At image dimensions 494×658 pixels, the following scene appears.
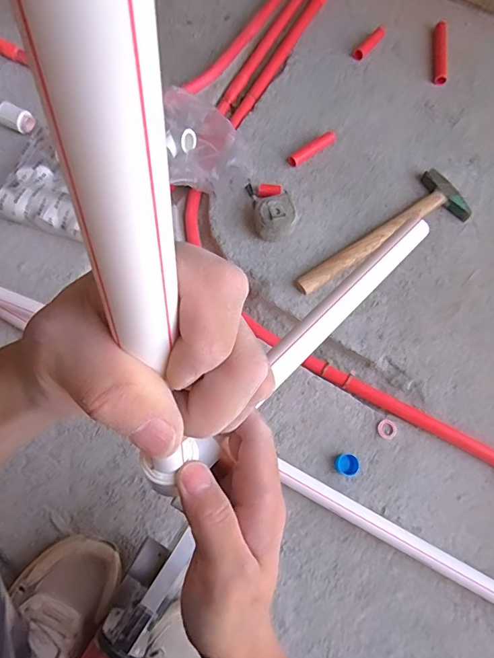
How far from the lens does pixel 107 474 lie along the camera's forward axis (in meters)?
0.573

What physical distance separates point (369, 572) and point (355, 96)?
0.749 meters

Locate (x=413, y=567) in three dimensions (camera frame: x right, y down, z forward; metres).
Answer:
(0.212, 0.303, 0.557)

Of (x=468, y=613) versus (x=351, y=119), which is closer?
(x=468, y=613)

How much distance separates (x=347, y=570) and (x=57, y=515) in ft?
1.230

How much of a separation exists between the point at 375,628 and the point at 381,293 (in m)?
0.443

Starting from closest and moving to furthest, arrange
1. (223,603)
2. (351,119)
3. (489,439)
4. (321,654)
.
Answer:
(223,603) < (321,654) < (489,439) < (351,119)

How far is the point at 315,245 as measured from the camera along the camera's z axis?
2.241 feet

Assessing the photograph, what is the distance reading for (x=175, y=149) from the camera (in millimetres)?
663

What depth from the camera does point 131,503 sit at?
0.566m

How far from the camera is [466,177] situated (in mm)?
727

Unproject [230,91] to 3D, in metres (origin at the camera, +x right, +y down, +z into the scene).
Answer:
(-0.029, -0.417, 0.771)

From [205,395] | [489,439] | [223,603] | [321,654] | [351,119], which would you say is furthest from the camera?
[351,119]

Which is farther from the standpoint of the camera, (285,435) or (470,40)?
(470,40)

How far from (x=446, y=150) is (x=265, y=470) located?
2.283 ft

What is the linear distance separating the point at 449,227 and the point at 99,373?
687mm

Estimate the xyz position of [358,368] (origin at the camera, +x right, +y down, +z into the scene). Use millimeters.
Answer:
(165, 58, 649)

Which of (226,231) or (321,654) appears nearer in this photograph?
(321,654)

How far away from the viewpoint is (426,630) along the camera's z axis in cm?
54.0

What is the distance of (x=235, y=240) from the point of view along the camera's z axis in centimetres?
68.4

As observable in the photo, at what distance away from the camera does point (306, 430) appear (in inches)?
23.60

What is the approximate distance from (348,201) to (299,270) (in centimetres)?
15.0

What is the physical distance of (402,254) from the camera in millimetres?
417
